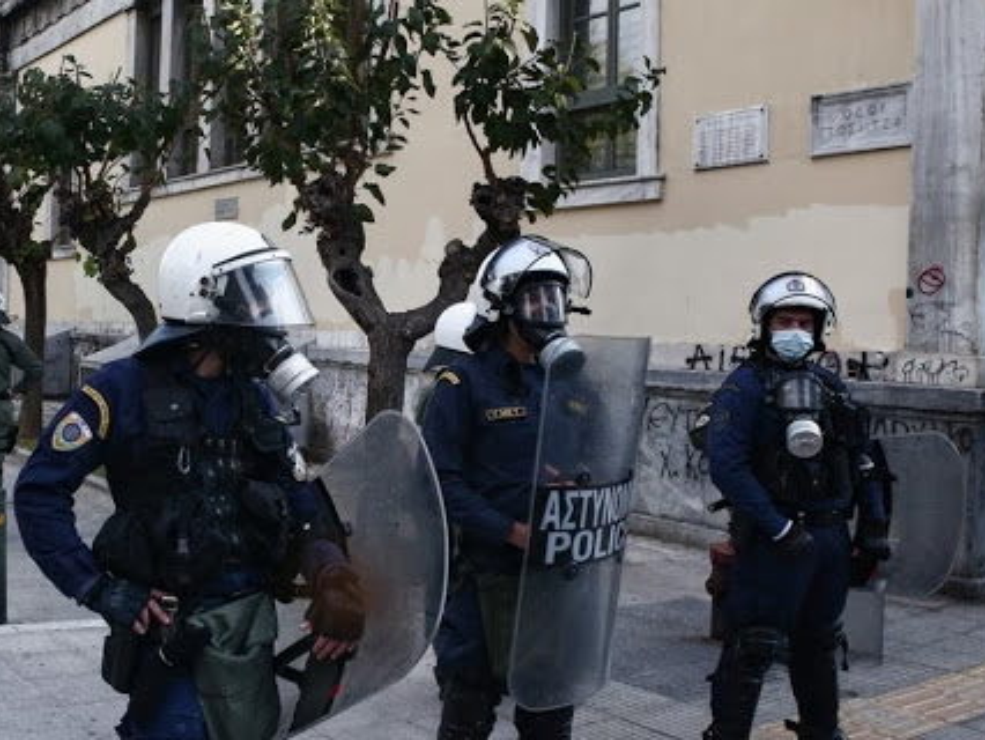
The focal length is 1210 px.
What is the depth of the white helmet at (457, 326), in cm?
597.3
